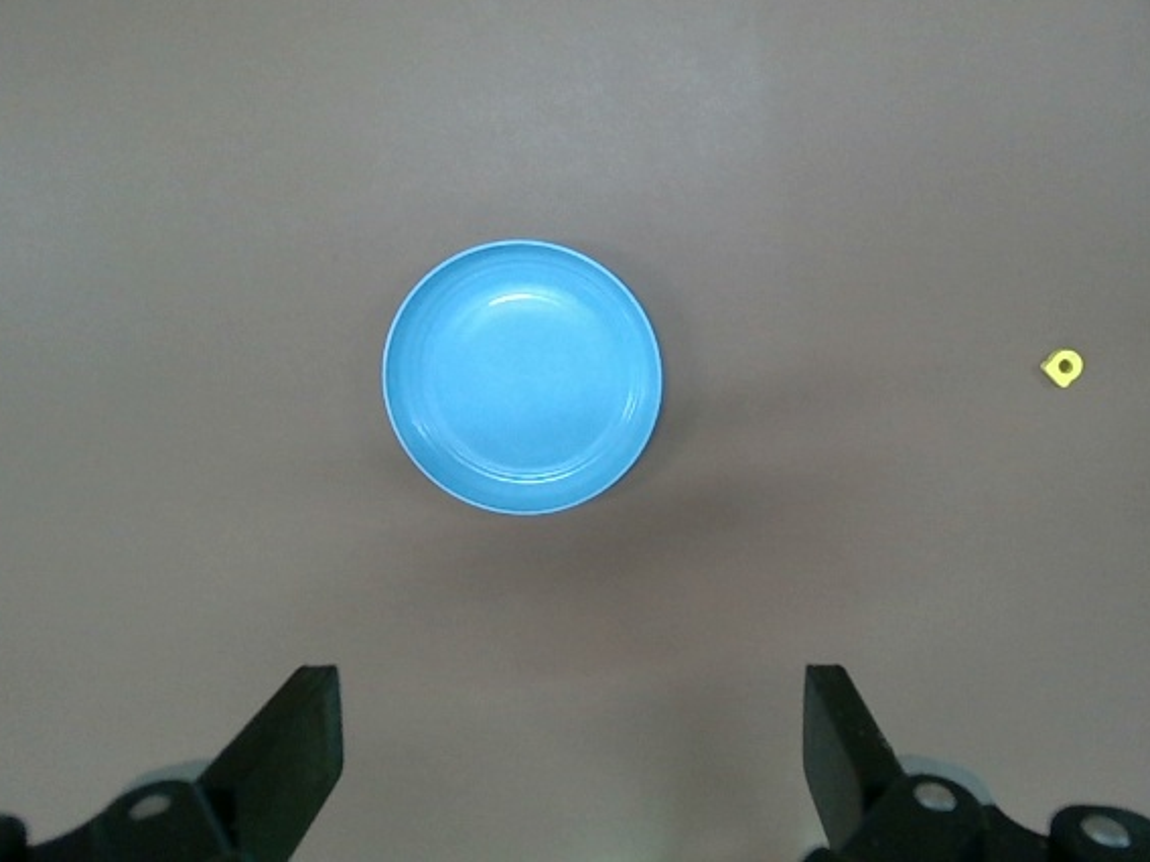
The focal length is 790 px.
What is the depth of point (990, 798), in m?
0.652
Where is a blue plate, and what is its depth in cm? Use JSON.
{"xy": [522, 349], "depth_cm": 57.4}
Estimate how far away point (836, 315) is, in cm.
58.0
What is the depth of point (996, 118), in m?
0.559
